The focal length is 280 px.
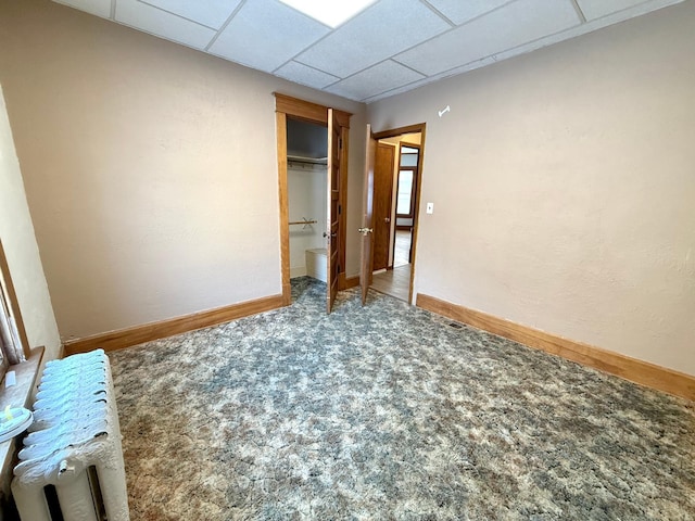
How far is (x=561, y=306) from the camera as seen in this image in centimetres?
243

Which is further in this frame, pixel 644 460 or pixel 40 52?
pixel 40 52

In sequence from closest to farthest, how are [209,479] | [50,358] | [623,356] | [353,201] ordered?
[209,479], [50,358], [623,356], [353,201]

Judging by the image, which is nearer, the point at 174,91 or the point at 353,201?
the point at 174,91

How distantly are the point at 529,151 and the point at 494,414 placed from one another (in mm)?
2187

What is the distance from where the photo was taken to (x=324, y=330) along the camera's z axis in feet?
9.34

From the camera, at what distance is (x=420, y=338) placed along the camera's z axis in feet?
8.96

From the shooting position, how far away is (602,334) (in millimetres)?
2250

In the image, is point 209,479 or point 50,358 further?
point 50,358

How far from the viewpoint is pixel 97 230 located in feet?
7.21

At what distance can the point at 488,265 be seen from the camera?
286 cm

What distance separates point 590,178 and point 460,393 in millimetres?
1954

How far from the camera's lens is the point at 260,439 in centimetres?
157

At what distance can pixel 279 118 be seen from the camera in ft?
9.81

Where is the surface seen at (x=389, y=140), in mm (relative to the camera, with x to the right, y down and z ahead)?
(688, -1975, 4547)

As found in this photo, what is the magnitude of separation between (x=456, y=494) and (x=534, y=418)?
0.82m

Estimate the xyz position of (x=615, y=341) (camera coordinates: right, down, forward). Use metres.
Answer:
(2.13, 0.64, 2.20)

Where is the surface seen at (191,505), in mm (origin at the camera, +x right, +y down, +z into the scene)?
(-692, 1087, 1227)

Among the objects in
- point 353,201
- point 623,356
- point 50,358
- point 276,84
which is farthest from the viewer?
point 353,201

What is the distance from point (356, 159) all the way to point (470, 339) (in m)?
2.75

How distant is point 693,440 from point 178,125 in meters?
4.25

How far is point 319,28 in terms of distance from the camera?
204cm

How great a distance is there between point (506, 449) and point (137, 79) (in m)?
3.64
